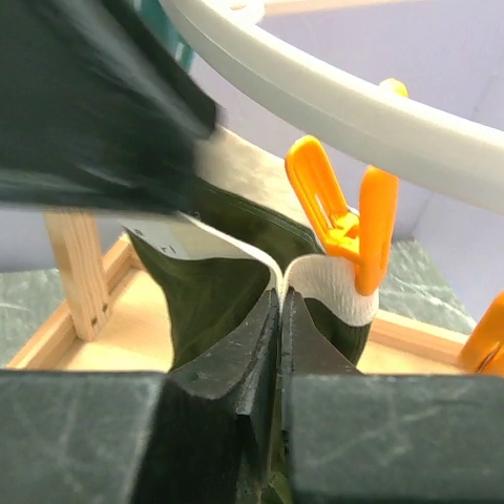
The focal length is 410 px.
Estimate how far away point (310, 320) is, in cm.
11.3
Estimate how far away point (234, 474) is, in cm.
6.4
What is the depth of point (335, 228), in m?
0.136
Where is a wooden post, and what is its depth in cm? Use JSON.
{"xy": [72, 230], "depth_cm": 37.4}
